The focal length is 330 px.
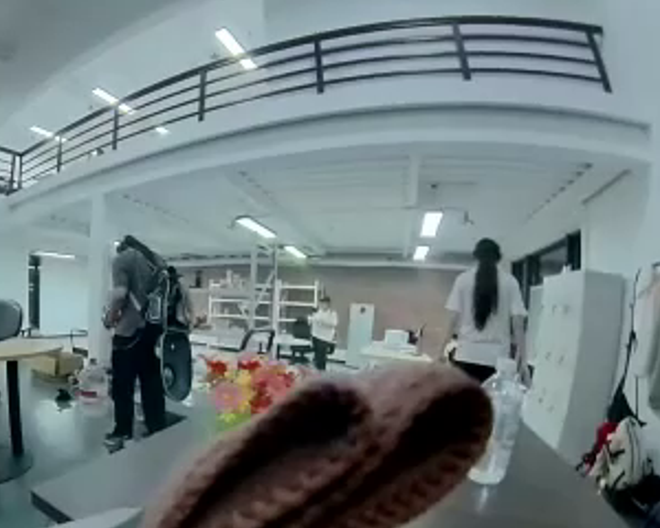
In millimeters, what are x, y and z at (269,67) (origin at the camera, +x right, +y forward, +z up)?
(-451, 3203, 1941)

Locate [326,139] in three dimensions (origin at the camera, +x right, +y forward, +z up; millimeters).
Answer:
(10, 2858, 1012)

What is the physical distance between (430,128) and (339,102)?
716 millimetres

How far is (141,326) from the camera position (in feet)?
5.701

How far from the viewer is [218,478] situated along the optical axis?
0.180ft

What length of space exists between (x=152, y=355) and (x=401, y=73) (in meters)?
2.979

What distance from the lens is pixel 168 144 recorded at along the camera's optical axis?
3081 millimetres

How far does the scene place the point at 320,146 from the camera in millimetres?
2863

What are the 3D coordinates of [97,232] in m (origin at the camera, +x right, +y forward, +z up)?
(-2.537, 3.190, 0.493)

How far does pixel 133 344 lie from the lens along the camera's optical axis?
1.730 meters

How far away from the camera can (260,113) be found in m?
2.943

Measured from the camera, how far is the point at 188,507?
2.00 inches

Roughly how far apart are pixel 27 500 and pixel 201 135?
321.3cm

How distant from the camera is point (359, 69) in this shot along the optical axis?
9.988 feet

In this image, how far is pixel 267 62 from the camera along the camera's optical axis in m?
3.224
